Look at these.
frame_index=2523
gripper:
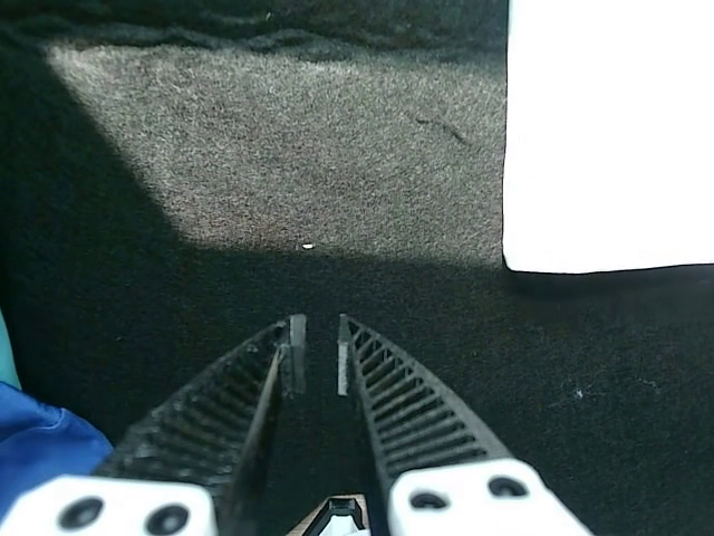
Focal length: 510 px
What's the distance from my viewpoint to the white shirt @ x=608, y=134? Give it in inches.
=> approx. 7.6 inches
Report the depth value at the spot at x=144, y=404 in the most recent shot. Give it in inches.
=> approx. 8.9 inches
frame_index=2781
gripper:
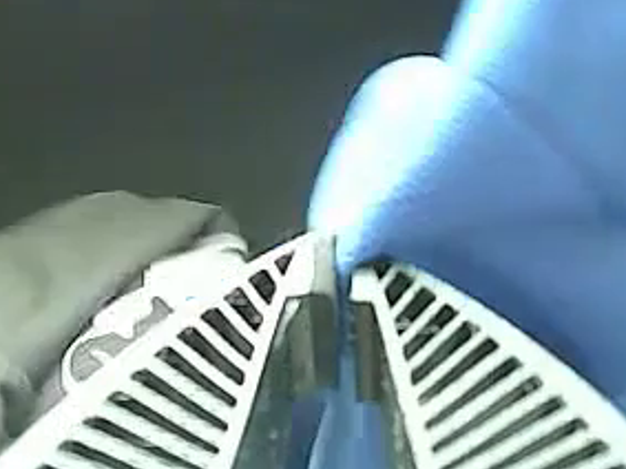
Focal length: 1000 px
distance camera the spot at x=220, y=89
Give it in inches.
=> approx. 23.9 inches
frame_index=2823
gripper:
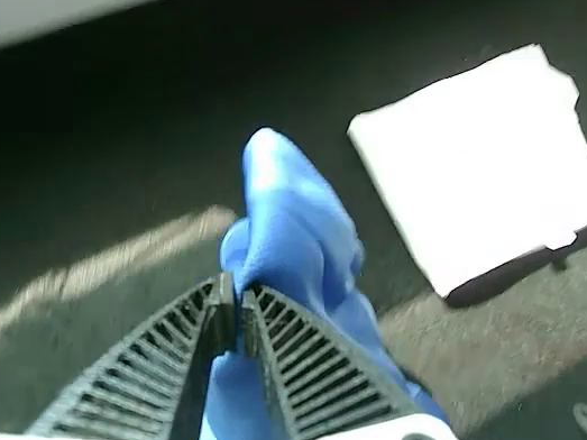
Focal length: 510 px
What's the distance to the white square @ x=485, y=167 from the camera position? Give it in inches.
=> approx. 16.4 inches
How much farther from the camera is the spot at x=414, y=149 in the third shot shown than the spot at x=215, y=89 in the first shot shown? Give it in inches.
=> 8.7 inches
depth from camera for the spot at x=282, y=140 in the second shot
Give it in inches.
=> approx. 22.3 inches
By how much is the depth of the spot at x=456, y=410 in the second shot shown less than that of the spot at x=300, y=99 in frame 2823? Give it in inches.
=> 13.1 inches
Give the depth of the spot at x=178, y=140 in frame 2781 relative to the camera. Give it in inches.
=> approx. 23.5 inches
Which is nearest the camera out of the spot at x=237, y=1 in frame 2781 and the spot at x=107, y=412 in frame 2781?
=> the spot at x=107, y=412 in frame 2781
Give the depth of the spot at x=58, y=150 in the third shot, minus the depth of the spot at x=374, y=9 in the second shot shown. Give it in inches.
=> -7.8 inches
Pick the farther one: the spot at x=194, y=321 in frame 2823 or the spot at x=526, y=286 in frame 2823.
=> the spot at x=526, y=286 in frame 2823
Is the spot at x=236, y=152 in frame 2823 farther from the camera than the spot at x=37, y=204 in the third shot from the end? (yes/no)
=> yes
